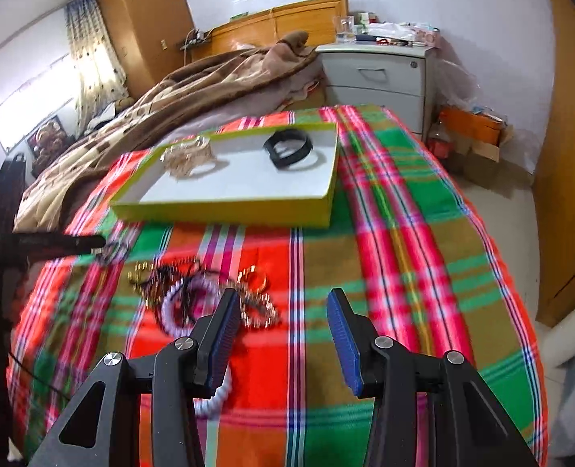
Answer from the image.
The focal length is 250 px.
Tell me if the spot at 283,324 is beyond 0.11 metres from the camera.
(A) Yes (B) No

A

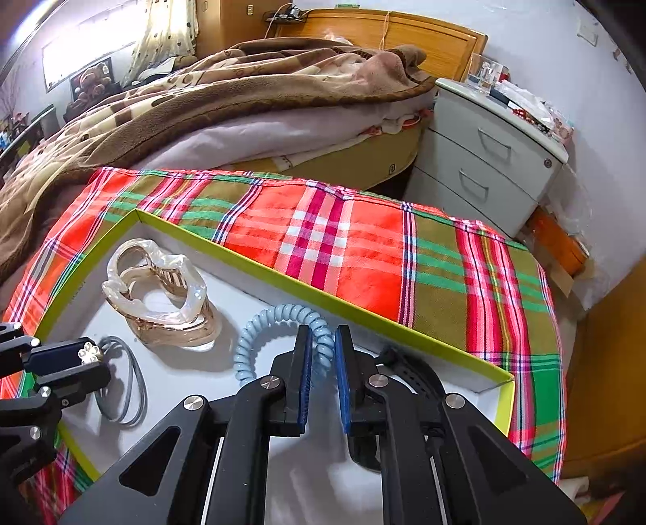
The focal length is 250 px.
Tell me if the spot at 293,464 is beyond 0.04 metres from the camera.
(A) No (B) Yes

B

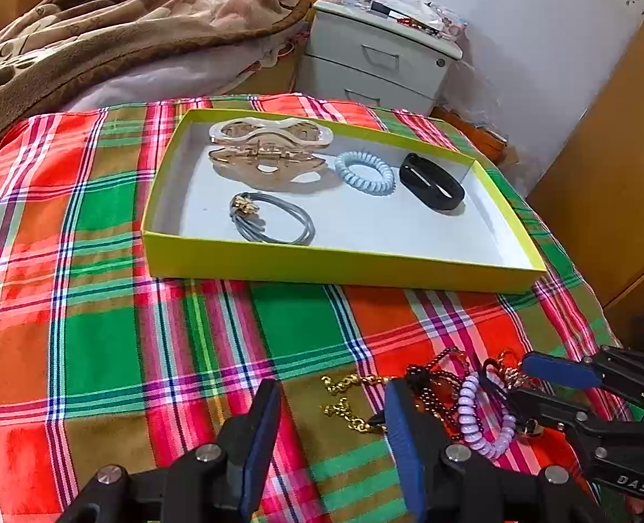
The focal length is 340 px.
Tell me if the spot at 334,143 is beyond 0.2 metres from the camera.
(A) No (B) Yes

B

